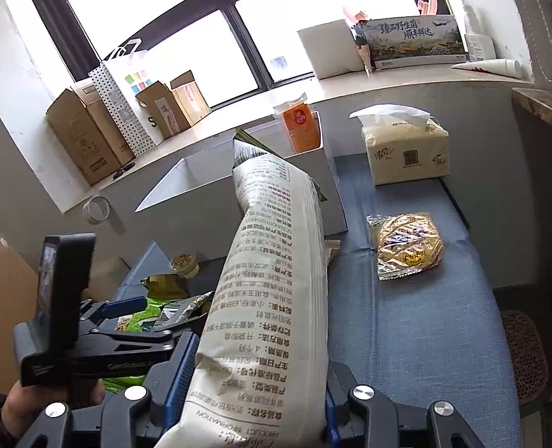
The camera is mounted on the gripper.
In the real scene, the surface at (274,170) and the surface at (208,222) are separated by 0.252m, point to point.
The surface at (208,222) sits 0.383m from the camera.
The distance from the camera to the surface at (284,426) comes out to 0.061m.
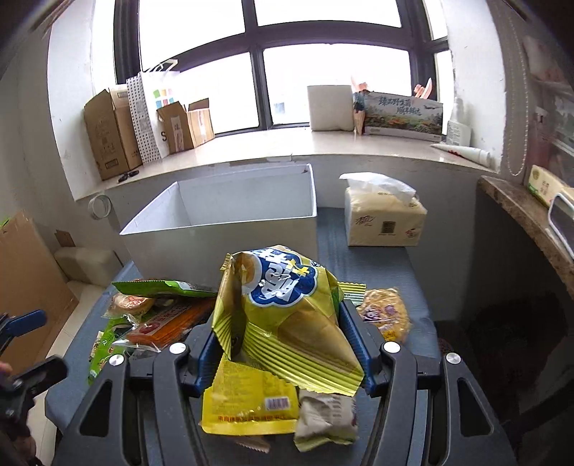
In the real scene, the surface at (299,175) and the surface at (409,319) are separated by 0.313m, point to point.
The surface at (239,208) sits 0.455m from the camera.
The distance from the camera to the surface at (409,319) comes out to 0.223m.
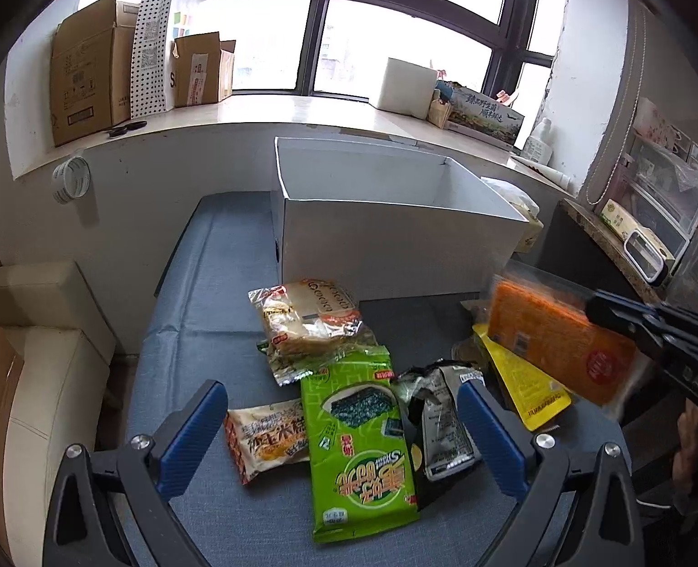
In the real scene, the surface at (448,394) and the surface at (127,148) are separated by 0.586m, point to point.
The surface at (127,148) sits 0.334m from the camera.
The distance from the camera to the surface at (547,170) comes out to 0.623m.
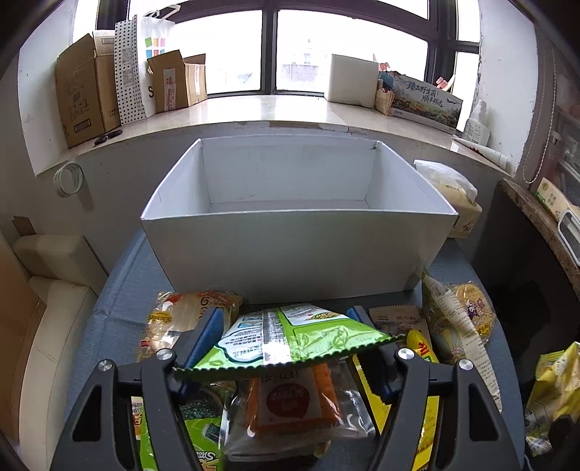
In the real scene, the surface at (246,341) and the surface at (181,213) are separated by 0.201m, point to point.
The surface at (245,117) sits 0.362m from the camera.
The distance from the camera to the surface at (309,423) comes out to 0.097m.
